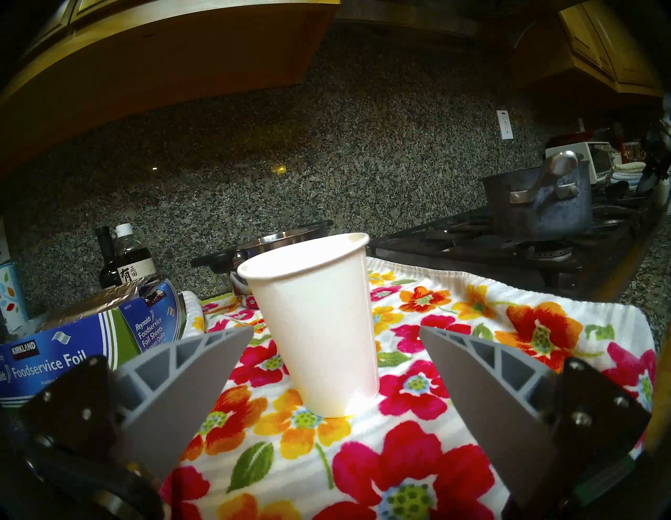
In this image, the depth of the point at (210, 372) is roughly 8.7 centimetres.
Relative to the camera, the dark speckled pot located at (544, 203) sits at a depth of 28.1 centimetres.
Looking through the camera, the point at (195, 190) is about 55.0 centimetres away.
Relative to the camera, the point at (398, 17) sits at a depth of 60.4 centimetres.
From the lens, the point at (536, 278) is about 25.0 centimetres away.
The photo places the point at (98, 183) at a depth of 47.4 centimetres.
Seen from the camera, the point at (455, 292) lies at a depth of 29.5 centimetres.
